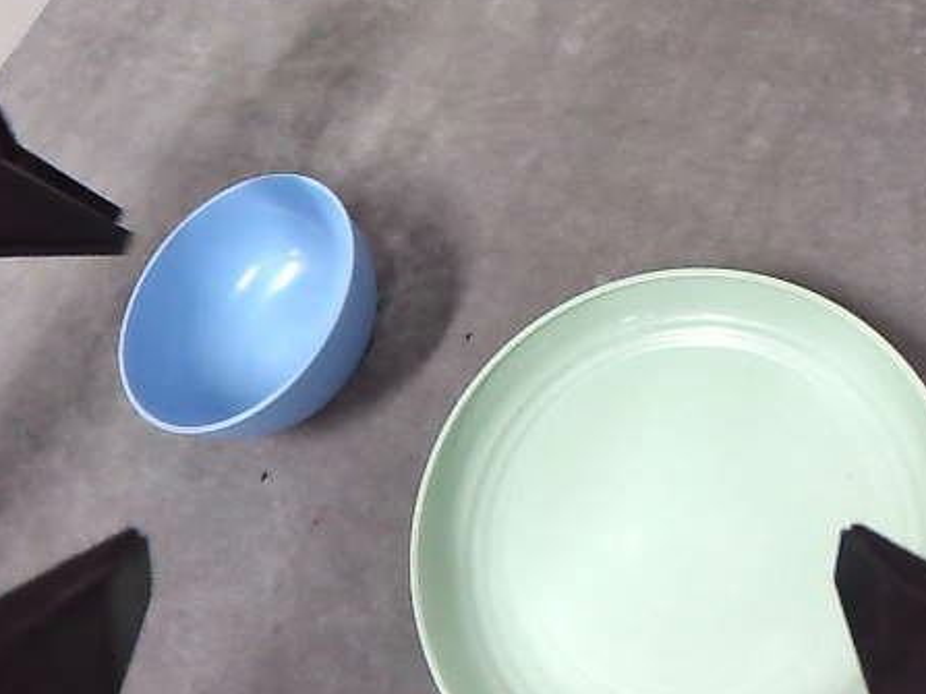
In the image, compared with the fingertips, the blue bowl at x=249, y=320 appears higher.
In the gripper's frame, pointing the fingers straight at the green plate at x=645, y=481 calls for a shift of 5.8 centimetres right and 11.2 centimetres down.
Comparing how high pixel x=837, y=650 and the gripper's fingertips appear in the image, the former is lower.
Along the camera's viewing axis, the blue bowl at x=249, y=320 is 49.1 centimetres out.
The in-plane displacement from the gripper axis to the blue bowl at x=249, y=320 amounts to 12.8 centimetres left and 9.9 centimetres down.
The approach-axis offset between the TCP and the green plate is 21.1 centimetres.
